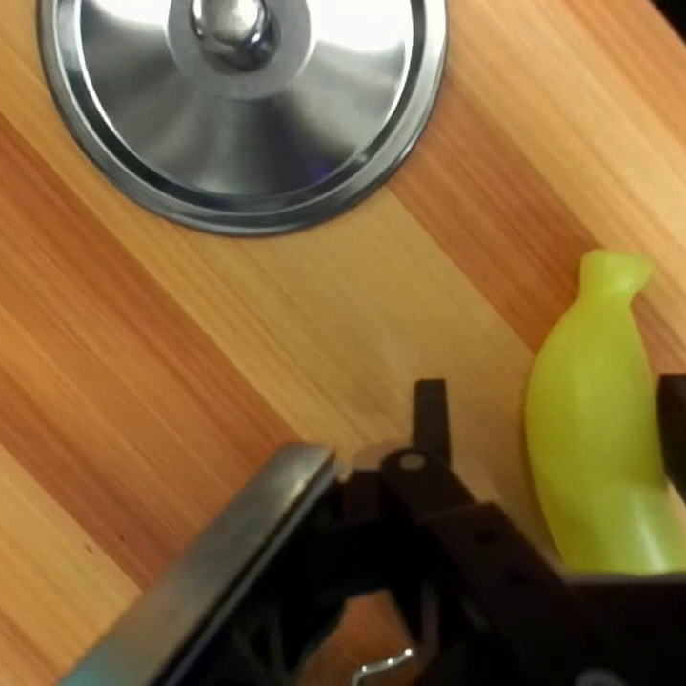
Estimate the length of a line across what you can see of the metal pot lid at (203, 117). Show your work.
Actual span ≈ 9.1 cm
Edges: (63, 117), (428, 117)
Apparent span = 428 - 63 = 365 px
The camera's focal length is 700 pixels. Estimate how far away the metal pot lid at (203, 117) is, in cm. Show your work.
Depth = focal length × actual span / apparent span = 700 × 9.1 / 365 = 17.5 cm
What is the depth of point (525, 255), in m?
0.180
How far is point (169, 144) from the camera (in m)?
0.175
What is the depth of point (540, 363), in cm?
17.2
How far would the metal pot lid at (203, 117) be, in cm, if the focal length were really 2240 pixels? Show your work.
Depth = focal length × actual span / apparent span = 2240 × 9.1 / 365 = 55.8 cm
